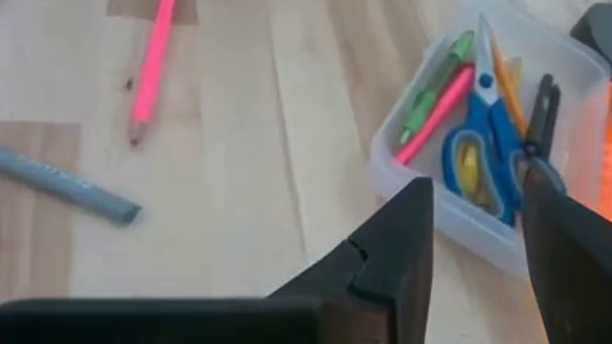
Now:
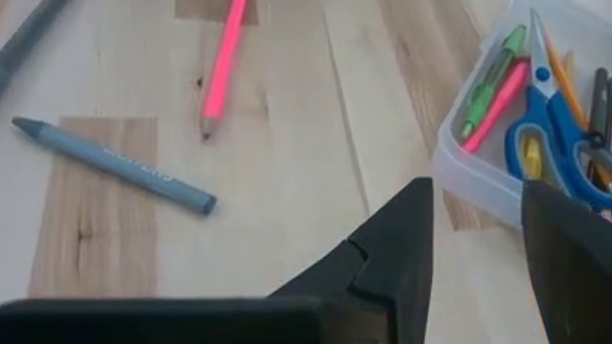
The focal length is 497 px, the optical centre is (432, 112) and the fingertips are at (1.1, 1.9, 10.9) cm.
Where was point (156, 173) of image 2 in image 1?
[75, 181]
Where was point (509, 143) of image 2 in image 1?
[446, 151]
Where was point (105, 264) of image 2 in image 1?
[14, 276]
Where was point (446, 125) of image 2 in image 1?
[381, 133]
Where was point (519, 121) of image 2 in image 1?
[459, 127]
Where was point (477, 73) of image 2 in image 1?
[419, 78]
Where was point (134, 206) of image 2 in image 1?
[49, 215]
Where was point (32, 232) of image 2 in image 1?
out of view
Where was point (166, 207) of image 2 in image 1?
[84, 216]
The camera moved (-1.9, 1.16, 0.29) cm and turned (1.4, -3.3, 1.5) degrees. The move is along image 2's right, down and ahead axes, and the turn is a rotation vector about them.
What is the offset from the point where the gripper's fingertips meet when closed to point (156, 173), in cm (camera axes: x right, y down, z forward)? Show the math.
In image 1: (75, 181)
Lens distortion: small
Without the rotation = (75, 181) rotated by (-1.4, 3.3, -1.5) degrees = (117, 199)
Parallax in x = 117 - 156 = -39 px
Pixels from centre = 117 - 432 = -315 px
Depth = (focal length * move right - pixels from centre * move ahead) / parallax = (497 * (-1.9) - (-315) * 0.29) / (-39) = (-944.3 - (-91.35)) / (-39) = -852.95 / (-39) = 21.9 cm
Right of the camera = (x - centre x) * depth / focal length = (156 - 432) * 21.9 / 497 = -12.2 cm
Down from the camera = (y - centre y) * depth / focal length = (173 - 112) * 21.9 / 497 = 2.7 cm
Offset = (right, down, depth) - fingertips = (-12.2, 2.7, 21.9) - (1.1, 1.9, 10.9) = (-13.3, 0.8, 11.0) cm
Would the fingertips close on that exact spot? no
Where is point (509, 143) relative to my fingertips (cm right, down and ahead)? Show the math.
In image 1: (446, 151)
Lens distortion: small
Without the rotation = (446, 151) rotated by (-1.4, 3.3, -1.5) degrees = (476, 163)
Parallax in x = 476 - 509 = -33 px
Pixels from centre = 476 - 432 = 44 px
Depth = (focal length * move right - pixels from centre * move ahead) / parallax = (497 * (-1.9) - 44 * 0.29) / (-33) = (-944.3 - 12.76) / (-33) = -957.06 / (-33) = 29.0 cm
Right of the camera = (x - centre x) * depth / focal length = (509 - 432) * 29.0 / 497 = 4.5 cm
Down from the camera = (y - centre y) * depth / focal length = (143 - 112) * 29.0 / 497 = 1.8 cm
Offset = (right, down, depth) - fingertips = (4.5, 1.8, 29.0) - (1.1, 1.9, 10.9) = (3.4, -0.1, 18.1) cm
Would the fingertips close on that exact spot? no
